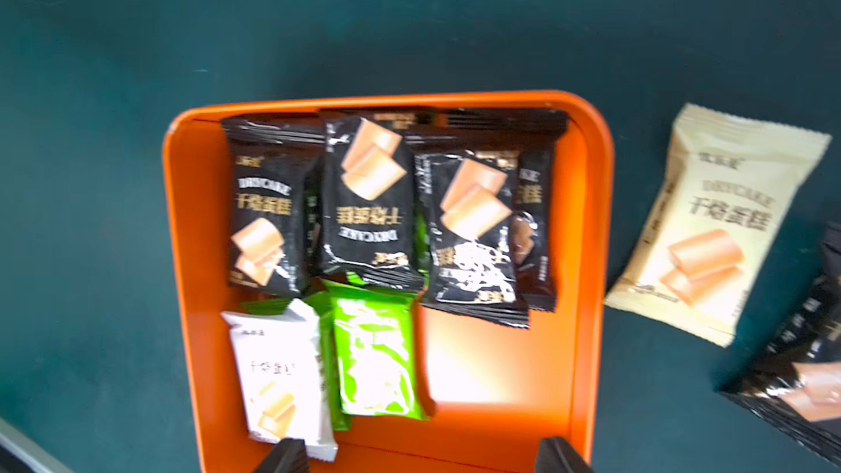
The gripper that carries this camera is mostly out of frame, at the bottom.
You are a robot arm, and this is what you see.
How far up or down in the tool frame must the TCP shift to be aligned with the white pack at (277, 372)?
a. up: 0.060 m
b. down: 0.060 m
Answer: b
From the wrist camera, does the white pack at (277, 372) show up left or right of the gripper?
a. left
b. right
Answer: a
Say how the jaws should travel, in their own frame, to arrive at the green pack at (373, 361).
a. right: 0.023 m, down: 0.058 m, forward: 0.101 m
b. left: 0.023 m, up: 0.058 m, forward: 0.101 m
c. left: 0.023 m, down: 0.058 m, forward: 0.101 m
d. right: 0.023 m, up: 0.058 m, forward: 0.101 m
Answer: c
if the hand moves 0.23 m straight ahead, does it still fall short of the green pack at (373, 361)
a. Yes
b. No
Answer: b
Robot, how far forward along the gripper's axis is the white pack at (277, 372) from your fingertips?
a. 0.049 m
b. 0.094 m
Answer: b
